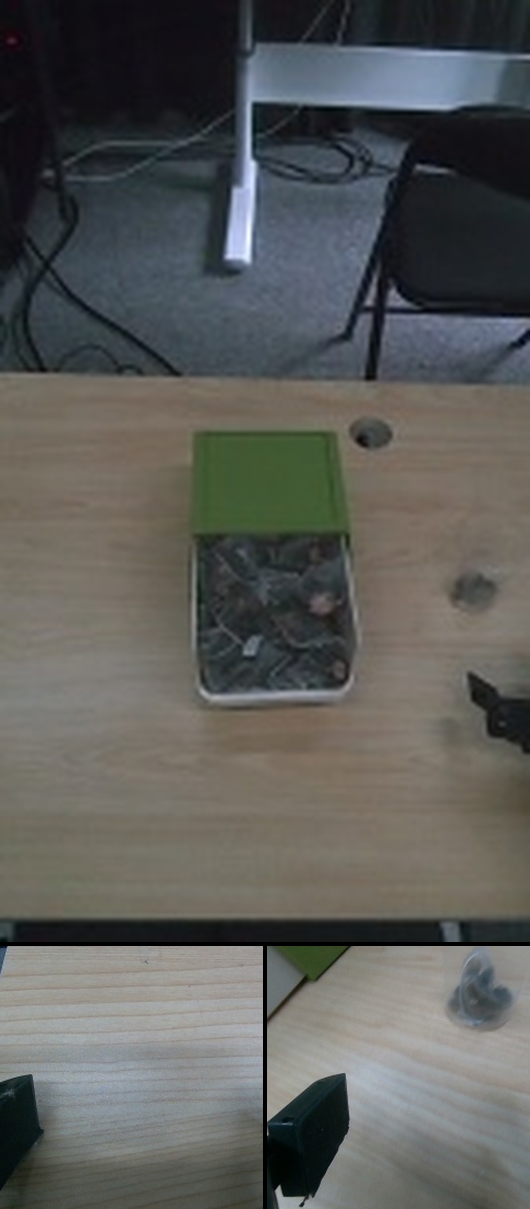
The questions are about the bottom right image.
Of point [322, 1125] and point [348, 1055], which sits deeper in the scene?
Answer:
Point [348, 1055].
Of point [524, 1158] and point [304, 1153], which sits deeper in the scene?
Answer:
Point [524, 1158].
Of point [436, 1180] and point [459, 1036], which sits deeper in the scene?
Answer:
Point [459, 1036].
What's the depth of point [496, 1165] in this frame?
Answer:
11.5 centimetres.
